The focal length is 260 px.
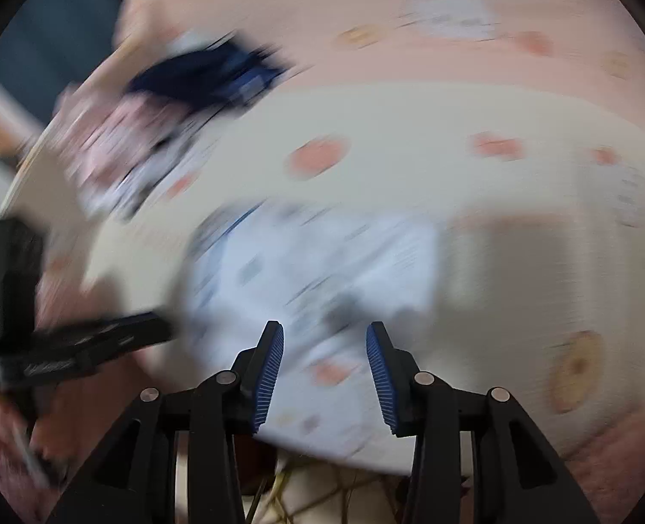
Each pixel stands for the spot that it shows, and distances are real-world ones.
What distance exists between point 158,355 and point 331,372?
0.19 m

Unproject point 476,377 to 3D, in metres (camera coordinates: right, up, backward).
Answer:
(0.105, -0.078, -0.144)

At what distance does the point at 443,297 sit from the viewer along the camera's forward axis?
174 millimetres

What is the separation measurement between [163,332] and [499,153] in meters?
0.35

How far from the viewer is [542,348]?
0.13 m

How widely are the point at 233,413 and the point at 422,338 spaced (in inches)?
5.49

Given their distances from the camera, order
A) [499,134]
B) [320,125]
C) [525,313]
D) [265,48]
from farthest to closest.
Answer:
[265,48] > [320,125] > [499,134] > [525,313]

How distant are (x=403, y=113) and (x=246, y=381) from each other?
11.97 inches

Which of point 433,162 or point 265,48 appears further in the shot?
point 265,48

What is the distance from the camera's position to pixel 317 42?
1.340 ft

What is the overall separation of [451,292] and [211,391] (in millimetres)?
165

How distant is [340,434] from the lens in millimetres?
155

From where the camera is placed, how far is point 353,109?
284mm

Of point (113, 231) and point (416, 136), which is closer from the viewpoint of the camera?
point (416, 136)

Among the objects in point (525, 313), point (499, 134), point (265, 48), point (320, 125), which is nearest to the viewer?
point (525, 313)

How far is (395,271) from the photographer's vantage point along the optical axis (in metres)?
0.19

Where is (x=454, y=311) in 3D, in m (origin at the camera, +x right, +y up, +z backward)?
(0.093, -0.035, -0.167)

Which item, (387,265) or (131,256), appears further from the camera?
(131,256)

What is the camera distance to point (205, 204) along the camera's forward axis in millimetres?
290

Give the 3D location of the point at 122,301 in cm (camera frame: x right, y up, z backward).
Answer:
(-27.3, -5.3, -27.8)

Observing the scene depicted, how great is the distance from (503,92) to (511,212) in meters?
0.21

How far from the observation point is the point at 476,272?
172mm

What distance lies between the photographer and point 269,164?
0.28 meters
